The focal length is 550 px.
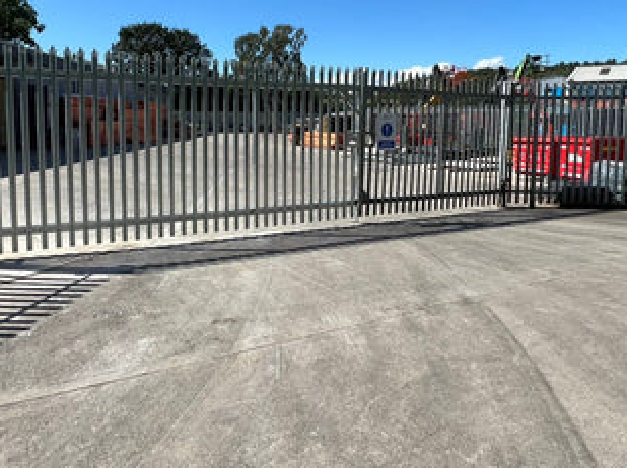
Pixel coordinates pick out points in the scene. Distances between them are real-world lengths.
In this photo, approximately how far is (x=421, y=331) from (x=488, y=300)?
104 cm

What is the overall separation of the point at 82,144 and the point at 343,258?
319 centimetres

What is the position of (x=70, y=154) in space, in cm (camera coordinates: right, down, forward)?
(-267, -87, 571)

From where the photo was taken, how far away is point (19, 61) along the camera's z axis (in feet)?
17.3

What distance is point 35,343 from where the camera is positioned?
12.4ft

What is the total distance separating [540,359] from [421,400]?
42.0 inches

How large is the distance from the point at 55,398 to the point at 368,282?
10.1 feet

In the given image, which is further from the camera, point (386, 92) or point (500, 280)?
point (386, 92)

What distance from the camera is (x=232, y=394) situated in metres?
3.24

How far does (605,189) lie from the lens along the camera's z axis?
1059 centimetres

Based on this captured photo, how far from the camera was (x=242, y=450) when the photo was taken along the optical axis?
273 centimetres

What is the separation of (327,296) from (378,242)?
2364 millimetres

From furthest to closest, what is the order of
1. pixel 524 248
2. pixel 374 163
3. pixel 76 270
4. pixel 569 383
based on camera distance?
pixel 374 163 → pixel 524 248 → pixel 76 270 → pixel 569 383

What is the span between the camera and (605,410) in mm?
3292

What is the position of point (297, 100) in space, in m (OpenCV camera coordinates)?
(-0.24, -1.86, 7.34)

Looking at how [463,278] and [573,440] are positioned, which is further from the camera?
[463,278]

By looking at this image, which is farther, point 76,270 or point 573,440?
point 76,270

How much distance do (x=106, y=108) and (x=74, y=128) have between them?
0.43m

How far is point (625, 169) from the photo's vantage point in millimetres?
10468

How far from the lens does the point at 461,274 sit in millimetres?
5825

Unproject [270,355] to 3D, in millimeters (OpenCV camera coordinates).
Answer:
(-299, 780, 3746)

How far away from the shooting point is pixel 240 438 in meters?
2.83

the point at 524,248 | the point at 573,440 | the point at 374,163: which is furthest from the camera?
the point at 374,163
